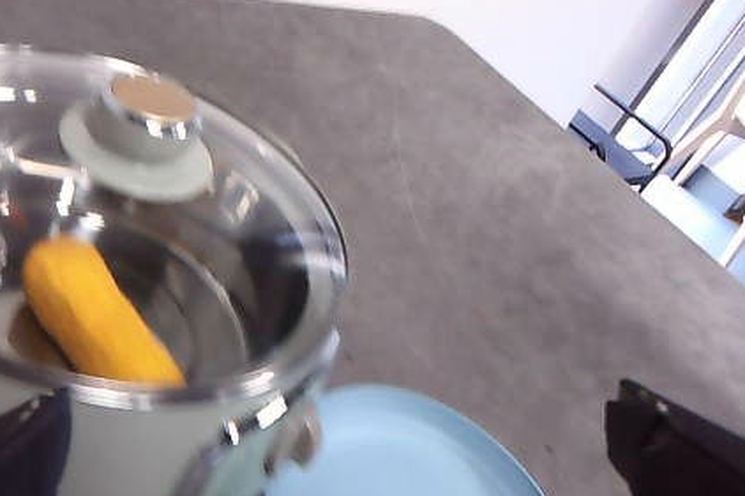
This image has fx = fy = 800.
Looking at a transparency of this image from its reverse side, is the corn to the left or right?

Right.

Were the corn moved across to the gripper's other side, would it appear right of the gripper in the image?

Yes.

